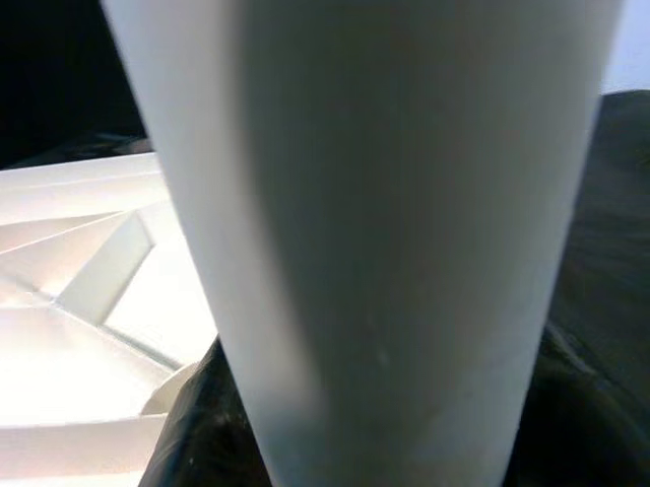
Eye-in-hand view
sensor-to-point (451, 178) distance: 4.6 centimetres
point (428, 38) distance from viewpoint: 3.9 centimetres
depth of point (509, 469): 6.4 centimetres
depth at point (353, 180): 4.3 centimetres
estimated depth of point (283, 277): 5.0 centimetres
